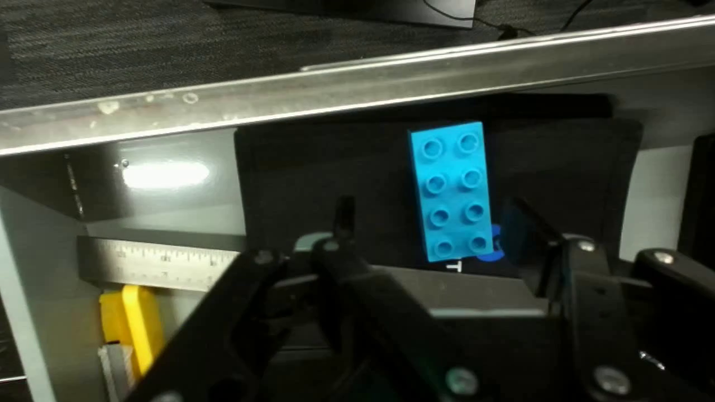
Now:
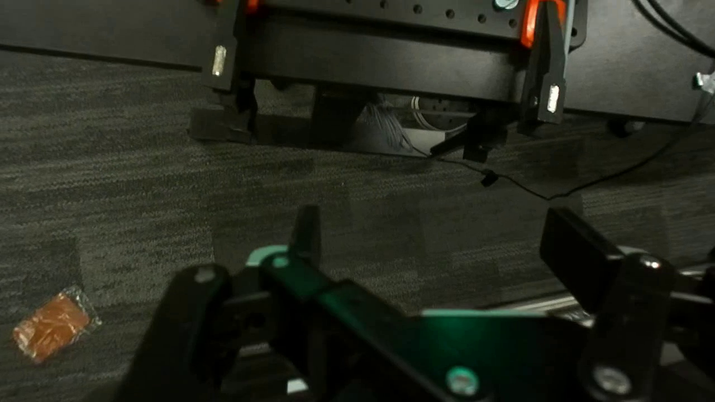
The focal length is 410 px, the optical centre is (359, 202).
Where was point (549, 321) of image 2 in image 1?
on the gripper
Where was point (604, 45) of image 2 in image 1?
out of view
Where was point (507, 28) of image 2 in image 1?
out of view
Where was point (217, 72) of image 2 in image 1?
out of view
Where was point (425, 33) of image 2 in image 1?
out of view
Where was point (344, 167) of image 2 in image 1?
[364, 39]
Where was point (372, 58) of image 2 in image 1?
out of view
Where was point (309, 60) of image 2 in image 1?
out of view
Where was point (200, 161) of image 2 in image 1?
[216, 30]
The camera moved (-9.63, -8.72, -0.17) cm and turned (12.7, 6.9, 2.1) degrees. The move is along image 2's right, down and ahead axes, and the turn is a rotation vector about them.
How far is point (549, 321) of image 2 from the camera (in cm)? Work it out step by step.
In image 1: it moves with the camera, so can't triangulate
Depth ≈ 9.4 cm
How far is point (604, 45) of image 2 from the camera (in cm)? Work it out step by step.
In image 1: out of view, so can't triangulate
Depth ≈ 40.2 cm
